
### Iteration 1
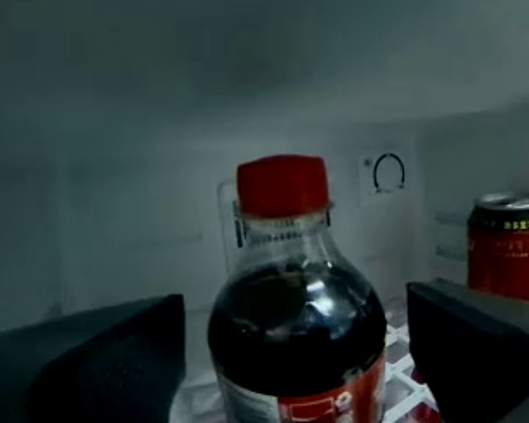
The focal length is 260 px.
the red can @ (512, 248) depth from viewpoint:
12.6 centimeters.

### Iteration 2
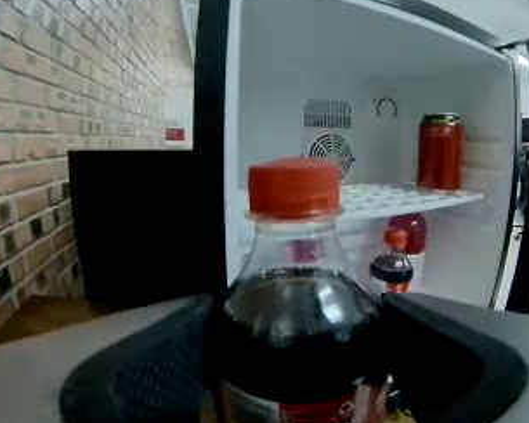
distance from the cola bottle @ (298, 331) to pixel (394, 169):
43.9 centimeters.
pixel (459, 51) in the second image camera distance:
22.4 centimeters.
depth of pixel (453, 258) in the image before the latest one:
24.2 centimeters.
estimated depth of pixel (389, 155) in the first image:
24.8 centimeters.
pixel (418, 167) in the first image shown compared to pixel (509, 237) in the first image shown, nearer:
Pixel (509, 237) in the first image shown.
